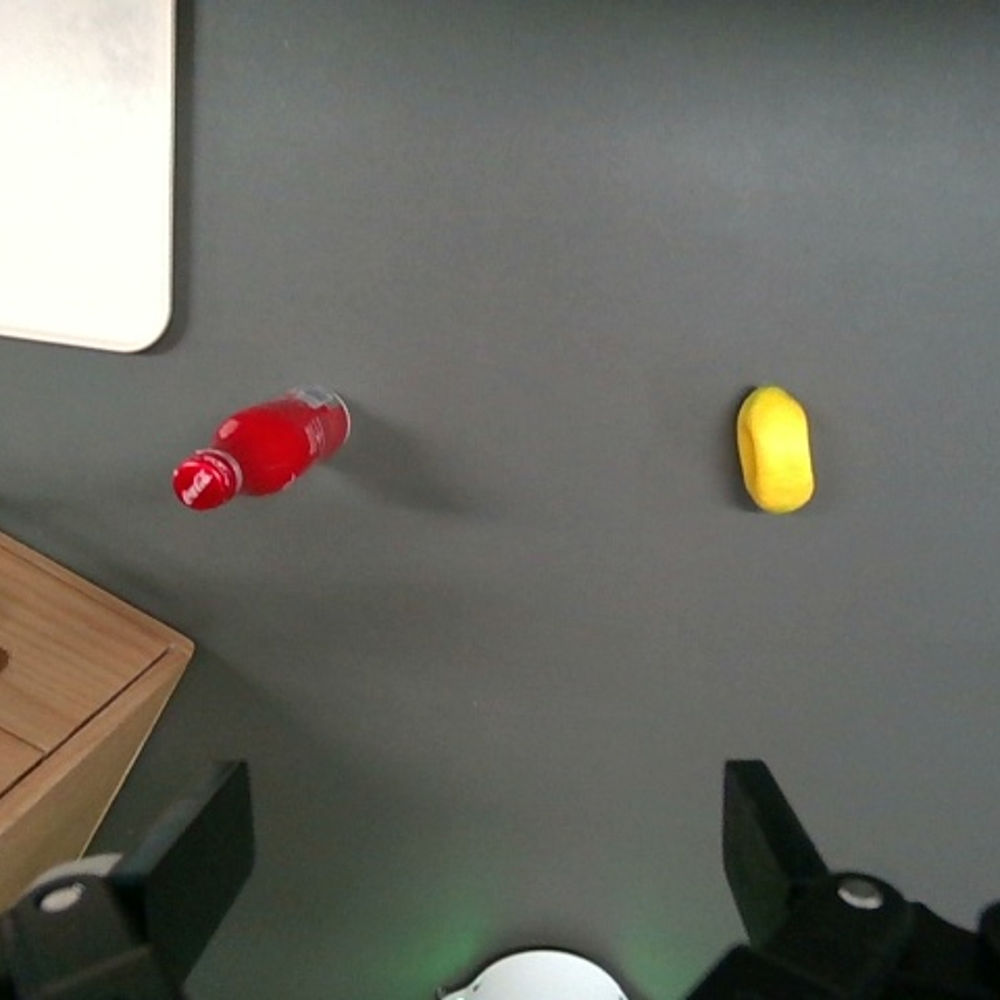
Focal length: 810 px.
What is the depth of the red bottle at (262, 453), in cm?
46.7
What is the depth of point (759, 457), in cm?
51.4
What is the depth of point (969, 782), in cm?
62.6
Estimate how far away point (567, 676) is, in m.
0.612
